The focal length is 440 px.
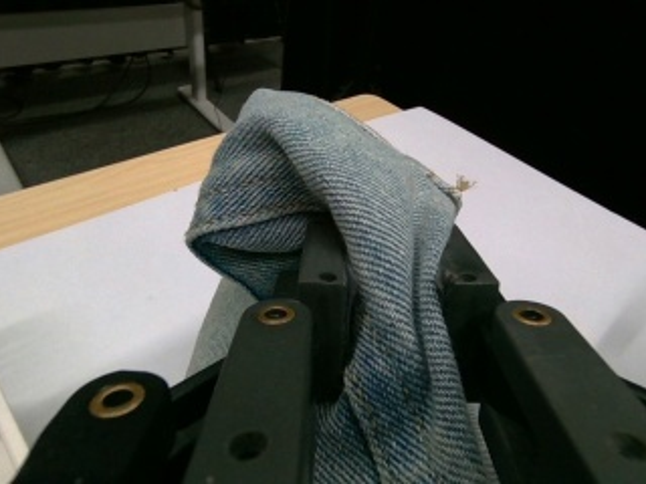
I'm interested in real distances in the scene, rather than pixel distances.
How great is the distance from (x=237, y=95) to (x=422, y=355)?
6.873 ft

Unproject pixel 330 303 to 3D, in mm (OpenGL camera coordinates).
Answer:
(1, -11, -80)

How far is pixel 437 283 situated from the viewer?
85mm

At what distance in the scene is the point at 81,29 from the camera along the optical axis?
1.52 metres

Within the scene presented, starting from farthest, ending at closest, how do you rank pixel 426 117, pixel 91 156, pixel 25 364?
pixel 91 156
pixel 426 117
pixel 25 364

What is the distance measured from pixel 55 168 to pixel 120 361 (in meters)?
1.46

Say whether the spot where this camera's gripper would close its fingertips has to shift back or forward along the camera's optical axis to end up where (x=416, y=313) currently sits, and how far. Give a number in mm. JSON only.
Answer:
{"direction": "back", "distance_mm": 30}

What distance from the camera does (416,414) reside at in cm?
7.8

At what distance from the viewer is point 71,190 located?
0.45 meters

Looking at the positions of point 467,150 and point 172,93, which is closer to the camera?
point 467,150

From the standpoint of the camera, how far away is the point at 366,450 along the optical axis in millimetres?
80

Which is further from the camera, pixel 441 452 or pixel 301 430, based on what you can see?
pixel 441 452

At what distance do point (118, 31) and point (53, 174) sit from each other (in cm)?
56.1

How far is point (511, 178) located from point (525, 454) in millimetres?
523

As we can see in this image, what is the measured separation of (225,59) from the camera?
7.533 feet

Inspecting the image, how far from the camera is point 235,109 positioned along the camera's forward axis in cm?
191.9

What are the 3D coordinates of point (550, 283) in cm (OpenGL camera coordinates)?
(21.6, -3.9, -40.4)

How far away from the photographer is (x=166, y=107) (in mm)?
1882

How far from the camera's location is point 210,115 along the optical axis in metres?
1.80

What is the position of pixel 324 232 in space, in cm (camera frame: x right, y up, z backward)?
(0.0, 0.2, -9.7)

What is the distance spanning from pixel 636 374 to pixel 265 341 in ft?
1.27

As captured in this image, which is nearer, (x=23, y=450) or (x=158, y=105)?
(x=23, y=450)

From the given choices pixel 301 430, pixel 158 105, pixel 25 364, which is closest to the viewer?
pixel 301 430

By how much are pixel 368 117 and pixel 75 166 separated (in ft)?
4.18

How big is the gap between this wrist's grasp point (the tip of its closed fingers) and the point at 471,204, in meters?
0.40

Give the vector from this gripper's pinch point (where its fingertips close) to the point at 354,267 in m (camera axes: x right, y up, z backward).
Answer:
(-0.010, 0.003, 0.028)

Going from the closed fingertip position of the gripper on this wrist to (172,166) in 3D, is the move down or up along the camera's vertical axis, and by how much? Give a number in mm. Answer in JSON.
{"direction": "up", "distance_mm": 93}
